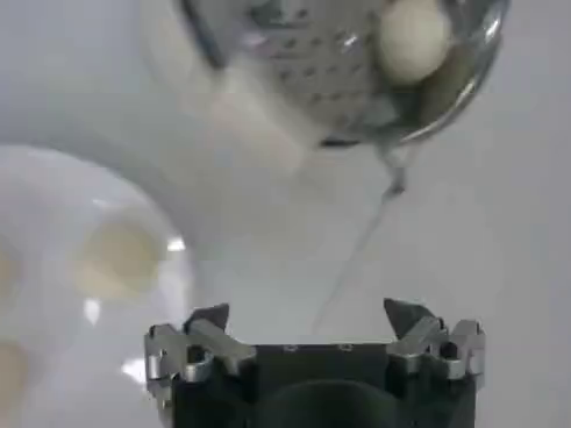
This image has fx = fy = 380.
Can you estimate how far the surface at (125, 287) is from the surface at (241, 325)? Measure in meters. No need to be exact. 0.16 m.
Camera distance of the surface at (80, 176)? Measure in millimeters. 375 mm.
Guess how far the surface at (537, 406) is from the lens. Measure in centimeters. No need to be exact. 40 cm.
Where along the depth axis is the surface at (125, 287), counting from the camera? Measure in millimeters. 412 mm.
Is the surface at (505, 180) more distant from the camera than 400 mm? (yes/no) Yes.
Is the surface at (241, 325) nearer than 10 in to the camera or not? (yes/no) No.
